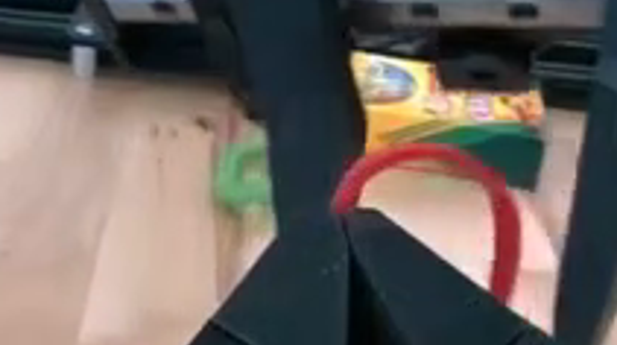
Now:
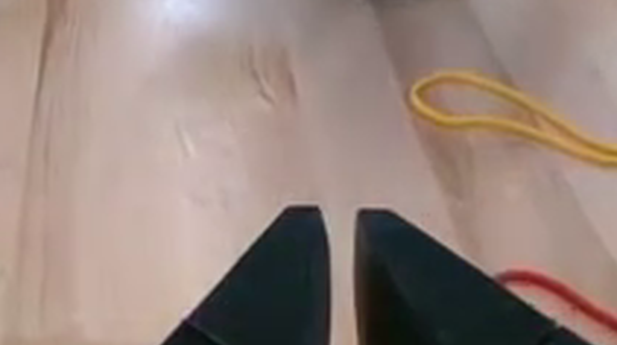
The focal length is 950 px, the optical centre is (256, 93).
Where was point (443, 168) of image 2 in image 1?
out of view
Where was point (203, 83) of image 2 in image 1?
out of view
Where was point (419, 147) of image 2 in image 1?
out of view
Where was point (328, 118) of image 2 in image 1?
out of view
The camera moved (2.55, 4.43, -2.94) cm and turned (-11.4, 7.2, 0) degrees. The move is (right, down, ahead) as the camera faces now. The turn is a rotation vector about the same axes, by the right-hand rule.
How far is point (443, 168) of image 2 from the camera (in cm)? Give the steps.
Same point in image 1: out of view, so can't triangulate
Depth by eye ≈ 32.3 cm
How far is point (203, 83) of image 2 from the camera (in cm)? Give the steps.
Same point in image 1: out of view, so can't triangulate
Depth by eye ≈ 34.1 cm
